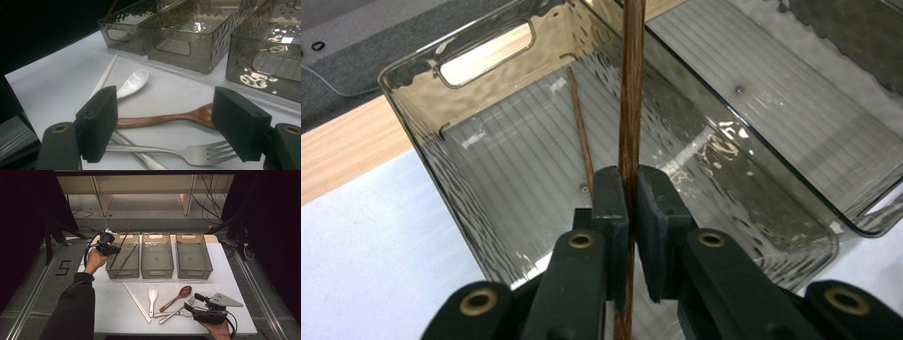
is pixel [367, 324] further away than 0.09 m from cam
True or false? True
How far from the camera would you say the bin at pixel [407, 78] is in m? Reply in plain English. From the lens, the bin at pixel [407, 78] is about 0.223 m away.
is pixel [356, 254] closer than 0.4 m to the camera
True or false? True
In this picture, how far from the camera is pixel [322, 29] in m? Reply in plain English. Pixel [322, 29] lies at roughly 1.272 m from the camera.
